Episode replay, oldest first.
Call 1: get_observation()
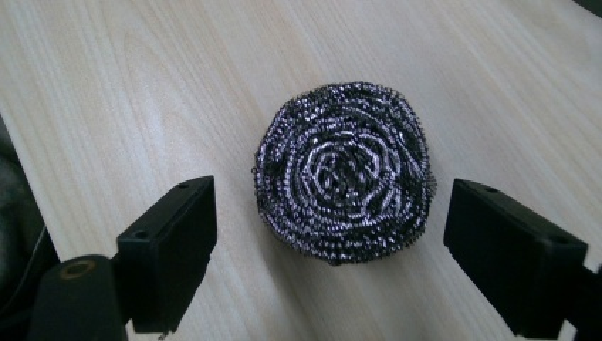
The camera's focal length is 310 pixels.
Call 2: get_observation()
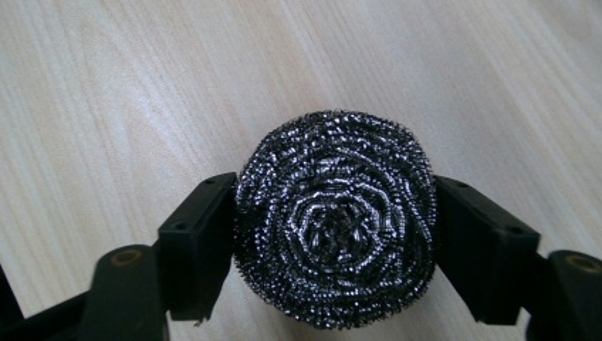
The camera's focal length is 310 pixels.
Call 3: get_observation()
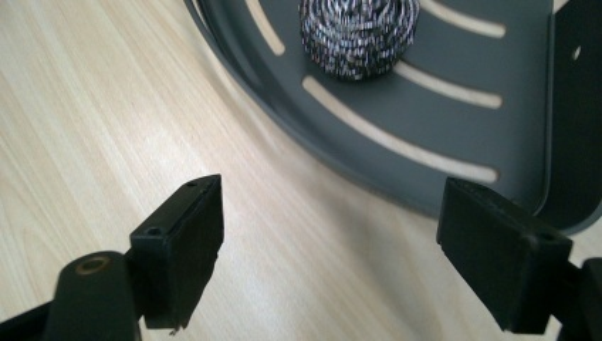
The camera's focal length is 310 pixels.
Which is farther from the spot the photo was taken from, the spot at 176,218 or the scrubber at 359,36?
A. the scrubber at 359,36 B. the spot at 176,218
A
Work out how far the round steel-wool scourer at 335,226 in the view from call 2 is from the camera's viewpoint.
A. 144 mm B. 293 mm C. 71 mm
C
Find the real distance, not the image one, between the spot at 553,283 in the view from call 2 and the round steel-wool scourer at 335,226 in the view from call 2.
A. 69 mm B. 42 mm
B
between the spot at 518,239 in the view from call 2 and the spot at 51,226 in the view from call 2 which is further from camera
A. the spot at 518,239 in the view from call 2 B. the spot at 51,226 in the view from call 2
B
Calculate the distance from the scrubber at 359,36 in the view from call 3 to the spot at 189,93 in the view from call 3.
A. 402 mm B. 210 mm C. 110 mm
C
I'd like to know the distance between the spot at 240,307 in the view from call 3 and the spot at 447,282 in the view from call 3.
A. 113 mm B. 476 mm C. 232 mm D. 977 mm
A
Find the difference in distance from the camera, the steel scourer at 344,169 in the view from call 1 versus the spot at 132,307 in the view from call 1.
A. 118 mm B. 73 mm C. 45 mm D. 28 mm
D
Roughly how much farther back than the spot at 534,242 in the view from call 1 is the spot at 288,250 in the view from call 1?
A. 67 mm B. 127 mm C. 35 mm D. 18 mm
A
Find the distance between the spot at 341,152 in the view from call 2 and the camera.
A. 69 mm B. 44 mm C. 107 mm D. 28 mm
A
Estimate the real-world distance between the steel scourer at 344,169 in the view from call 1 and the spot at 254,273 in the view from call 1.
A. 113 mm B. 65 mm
B
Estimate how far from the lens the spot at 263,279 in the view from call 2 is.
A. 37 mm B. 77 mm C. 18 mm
B
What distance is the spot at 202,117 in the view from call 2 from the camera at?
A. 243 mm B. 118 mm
B
